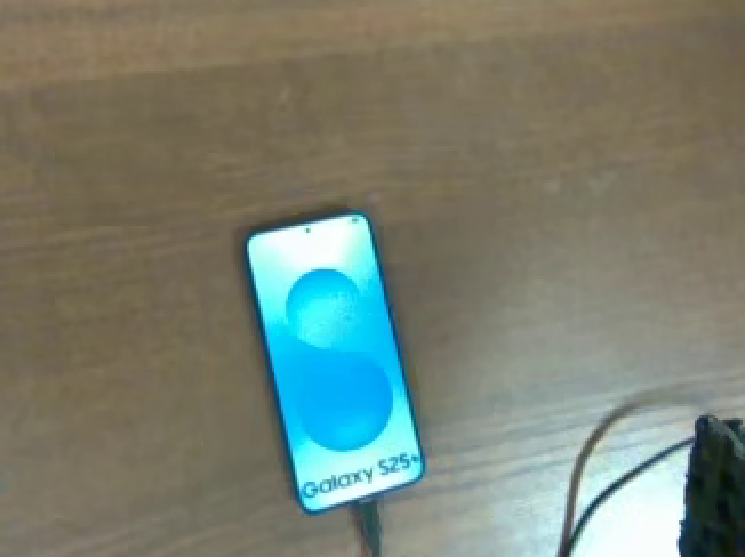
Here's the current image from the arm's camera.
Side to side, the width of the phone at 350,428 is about 7.2cm.
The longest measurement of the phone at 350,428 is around 15.6cm.
